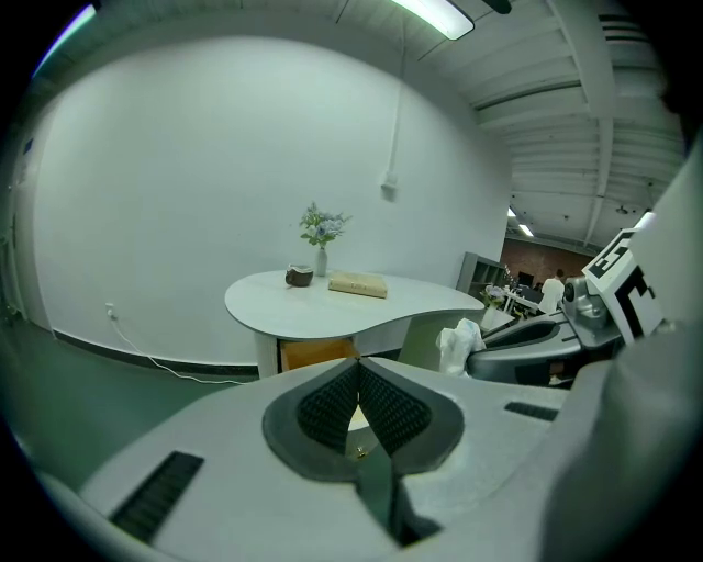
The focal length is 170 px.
Query: What's the distance to the drawer at (316, 355) from the camera position (centimetres)?
Result: 53.0
Query: What's the distance to the spot at (246, 263) from the camera position (centimetres)?
Result: 76.7
Query: What's the distance to the spot at (411, 353) from the camera position (centimetres)?
Result: 95.8
Query: What's the distance to the spot at (461, 195) from the camera position (centimetres)?
Result: 119.0
Query: What's the distance to the spot at (320, 345) from the camera position (centimetres)?
Result: 52.5
Query: What's the distance to the spot at (320, 339) from the camera position (centimetres)?
Result: 33.3
Query: From the camera, how far is the spot at (236, 221) (centimetres)?
Result: 69.1
